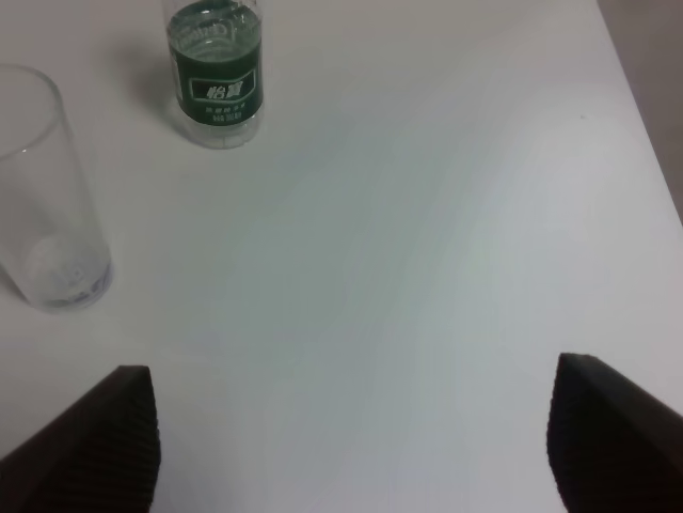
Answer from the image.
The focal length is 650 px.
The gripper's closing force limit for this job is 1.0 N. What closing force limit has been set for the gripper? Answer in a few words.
1.0 N
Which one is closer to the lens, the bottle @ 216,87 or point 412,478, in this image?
point 412,478
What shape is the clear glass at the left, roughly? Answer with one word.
Cylindrical
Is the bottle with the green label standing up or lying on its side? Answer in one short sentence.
The bottle is standing upright.
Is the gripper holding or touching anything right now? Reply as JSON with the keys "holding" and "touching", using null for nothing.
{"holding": null, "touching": null}
